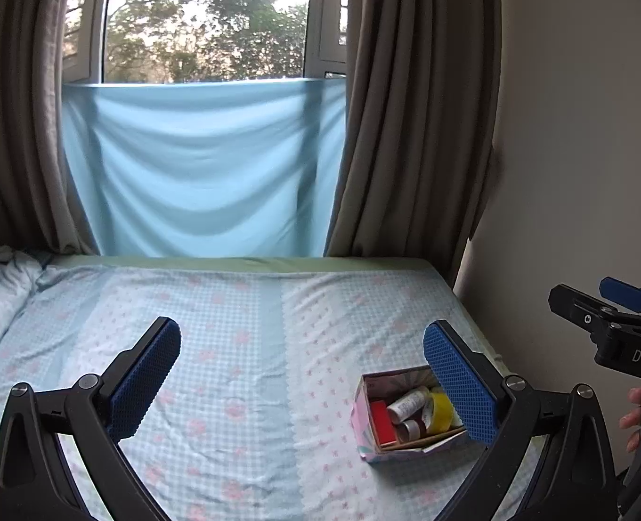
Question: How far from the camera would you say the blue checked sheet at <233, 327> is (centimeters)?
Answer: around 75.2 cm

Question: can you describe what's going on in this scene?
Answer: a gripper with two dark blue textured pads is reaching over a bed with a patterned sheet, where a small open box of items is sitting. behind it is a window with grey-brown curtains and a light blue cloth hung across the lower part. part of another black device and some fingertips show at the right edge.

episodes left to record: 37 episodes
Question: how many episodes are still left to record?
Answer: there are 37 episodes left to record.

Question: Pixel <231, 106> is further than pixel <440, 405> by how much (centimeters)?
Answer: around 42.6 cm

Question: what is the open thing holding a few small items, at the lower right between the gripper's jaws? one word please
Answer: box

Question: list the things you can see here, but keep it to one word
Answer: bedroom

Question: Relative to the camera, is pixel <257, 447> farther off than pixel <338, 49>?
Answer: no

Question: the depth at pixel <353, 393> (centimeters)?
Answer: around 62.1 cm

